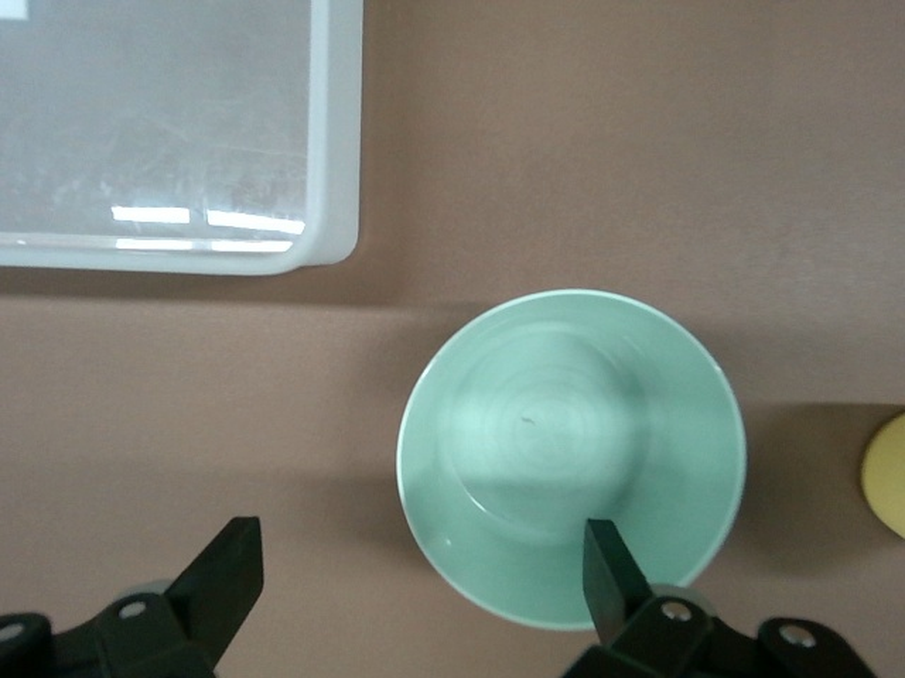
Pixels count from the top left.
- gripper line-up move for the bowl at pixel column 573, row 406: right 0.059 m and up 0.031 m
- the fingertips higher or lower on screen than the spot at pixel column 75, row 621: higher
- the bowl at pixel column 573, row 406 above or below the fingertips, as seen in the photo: above
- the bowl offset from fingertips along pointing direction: 0.068 m
